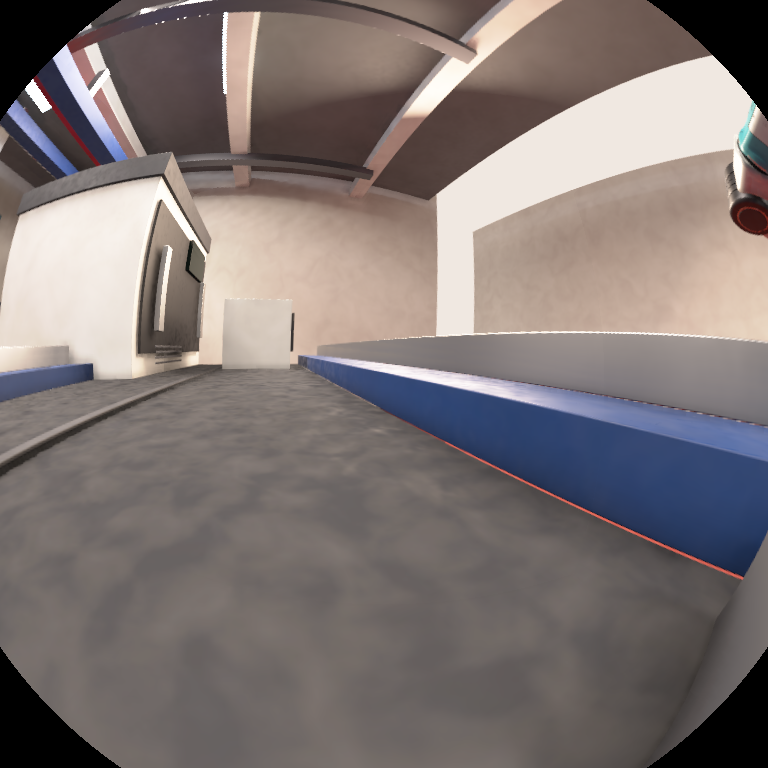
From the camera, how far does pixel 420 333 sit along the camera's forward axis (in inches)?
196.42

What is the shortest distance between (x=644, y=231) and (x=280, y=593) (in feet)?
17.759

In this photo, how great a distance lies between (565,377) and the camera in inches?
13.00

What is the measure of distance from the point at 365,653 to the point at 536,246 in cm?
638.1

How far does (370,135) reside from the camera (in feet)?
9.346

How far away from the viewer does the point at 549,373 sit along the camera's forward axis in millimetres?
356

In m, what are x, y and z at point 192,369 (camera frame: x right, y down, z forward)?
(-1.096, -0.083, 1.347)

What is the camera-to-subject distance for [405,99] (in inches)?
82.81

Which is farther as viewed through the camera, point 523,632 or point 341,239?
point 341,239

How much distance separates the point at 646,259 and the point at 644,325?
1.061m

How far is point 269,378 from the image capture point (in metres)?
1.000

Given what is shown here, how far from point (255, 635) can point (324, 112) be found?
4259 mm

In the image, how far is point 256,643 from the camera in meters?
0.065

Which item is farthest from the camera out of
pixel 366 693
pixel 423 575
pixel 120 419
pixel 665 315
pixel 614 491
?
pixel 665 315

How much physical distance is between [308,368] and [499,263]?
5.994 meters

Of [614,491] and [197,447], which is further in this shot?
[197,447]

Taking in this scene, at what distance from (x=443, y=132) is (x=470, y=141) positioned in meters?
0.426

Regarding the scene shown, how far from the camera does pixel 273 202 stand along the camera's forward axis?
369.4cm

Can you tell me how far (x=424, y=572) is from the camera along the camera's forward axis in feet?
0.384

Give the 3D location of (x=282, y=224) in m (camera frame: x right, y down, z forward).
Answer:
(-1.638, -2.574, 3.820)

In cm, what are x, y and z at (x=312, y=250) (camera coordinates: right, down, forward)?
(-115.3, -215.3, 407.6)

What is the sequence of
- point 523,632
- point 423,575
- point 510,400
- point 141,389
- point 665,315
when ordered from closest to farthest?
point 523,632
point 423,575
point 510,400
point 141,389
point 665,315

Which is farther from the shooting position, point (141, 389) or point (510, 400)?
point (141, 389)
